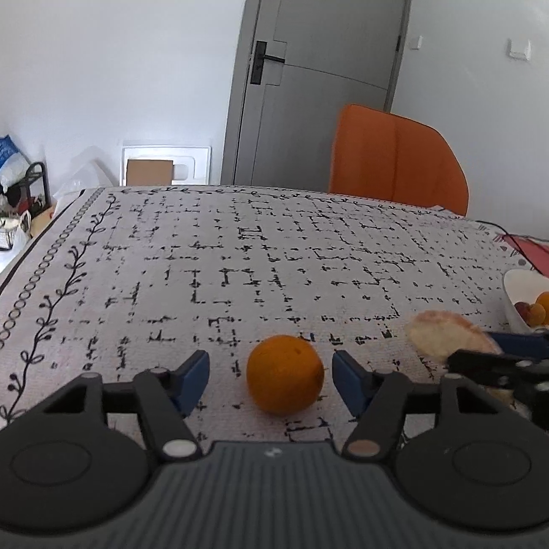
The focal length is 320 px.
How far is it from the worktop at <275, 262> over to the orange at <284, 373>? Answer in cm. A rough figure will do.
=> 15 centimeters.
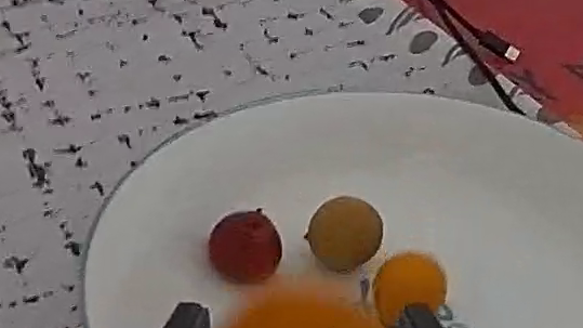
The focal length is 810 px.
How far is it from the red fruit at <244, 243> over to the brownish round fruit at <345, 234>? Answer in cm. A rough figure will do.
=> 3 centimeters.
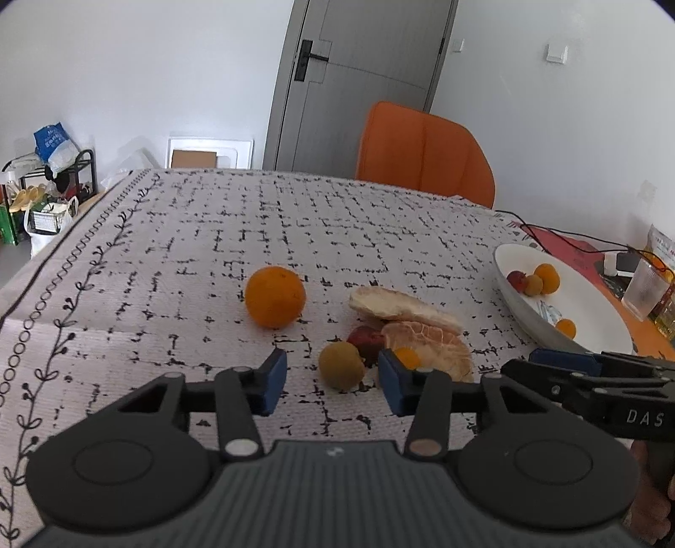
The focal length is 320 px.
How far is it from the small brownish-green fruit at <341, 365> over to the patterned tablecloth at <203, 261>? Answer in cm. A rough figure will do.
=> 15 centimeters.
